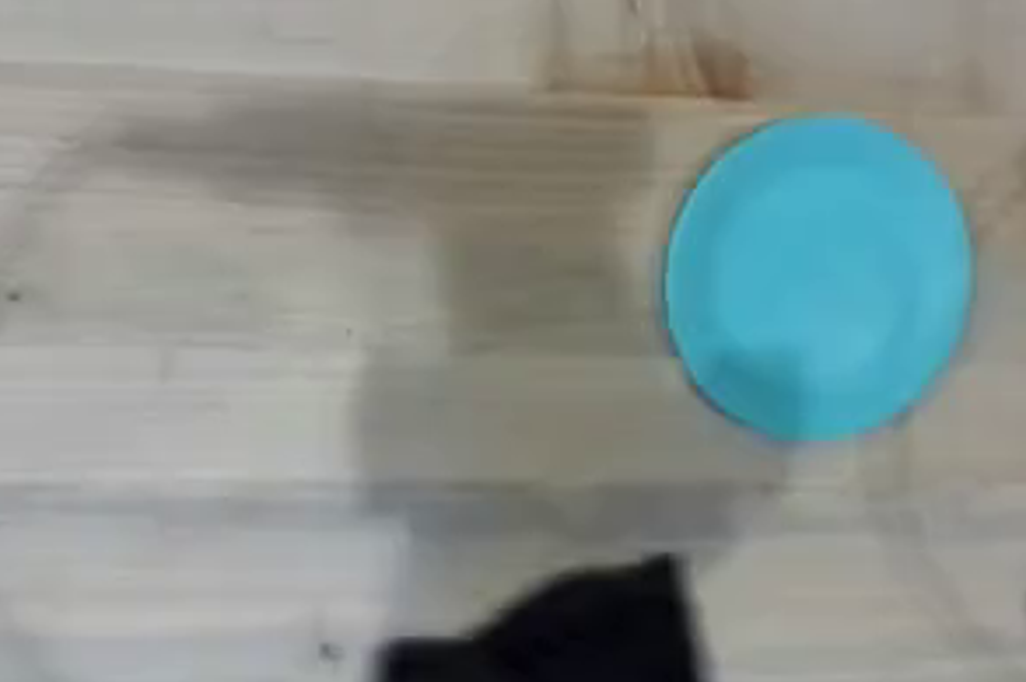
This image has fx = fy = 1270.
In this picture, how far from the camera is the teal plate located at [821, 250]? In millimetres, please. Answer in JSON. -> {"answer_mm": 460}
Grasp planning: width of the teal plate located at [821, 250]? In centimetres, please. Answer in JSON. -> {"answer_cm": 11.3}
